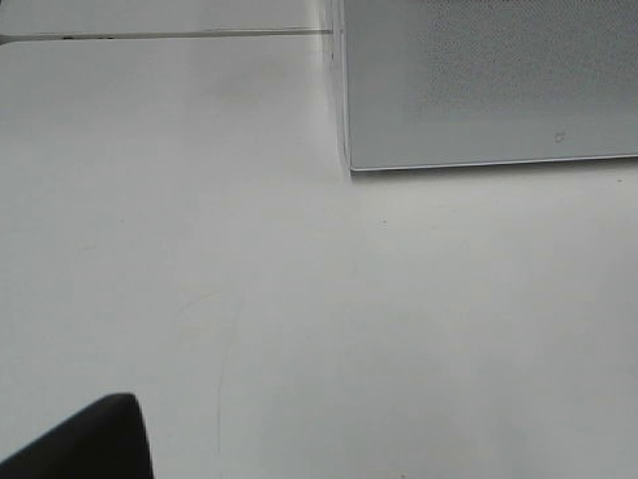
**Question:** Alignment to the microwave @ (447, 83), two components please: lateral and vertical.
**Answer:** Right: 3.8 cm and up: 4.1 cm

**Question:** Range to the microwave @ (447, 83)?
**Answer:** 48.9 cm

